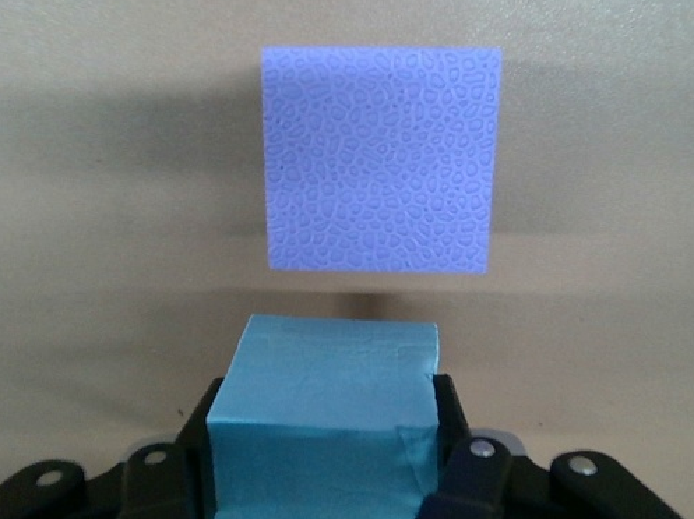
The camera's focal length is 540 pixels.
Give me the range from the camera to the purple block at (x=380, y=161). Report lengths in metres. Number only.

0.139

From this photo, how wide is the purple block at (x=380, y=161)? Report lengths in metres. Number only.

0.059

distance from the purple block at (x=380, y=161) to the blue block at (x=330, y=412)? Report lengths in metres. Number only.

0.065

